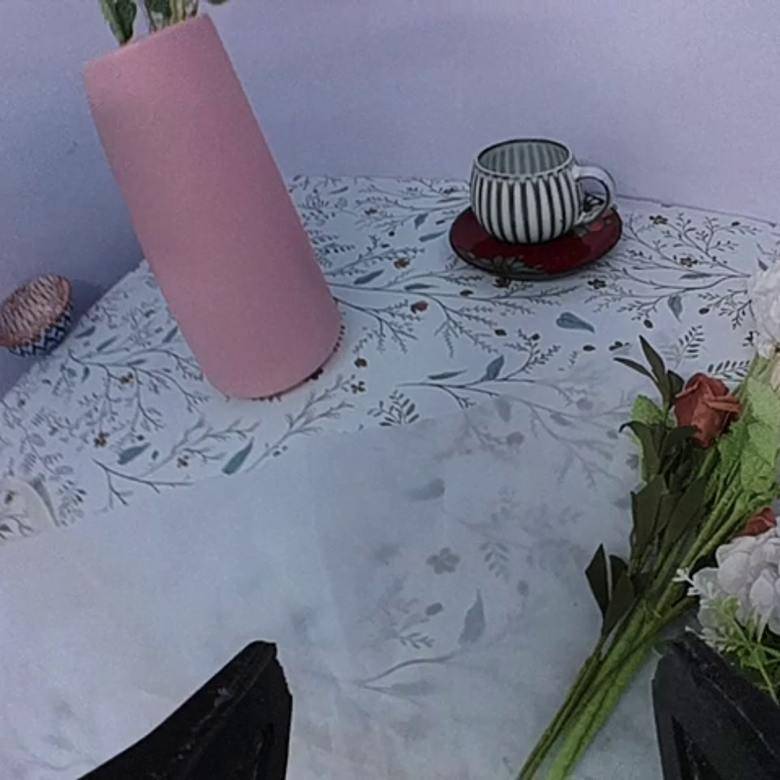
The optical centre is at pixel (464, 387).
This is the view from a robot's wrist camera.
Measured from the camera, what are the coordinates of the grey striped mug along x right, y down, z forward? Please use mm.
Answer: 49, -164, 430
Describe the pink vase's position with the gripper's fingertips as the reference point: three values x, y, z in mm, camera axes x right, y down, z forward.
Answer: -152, -147, 220
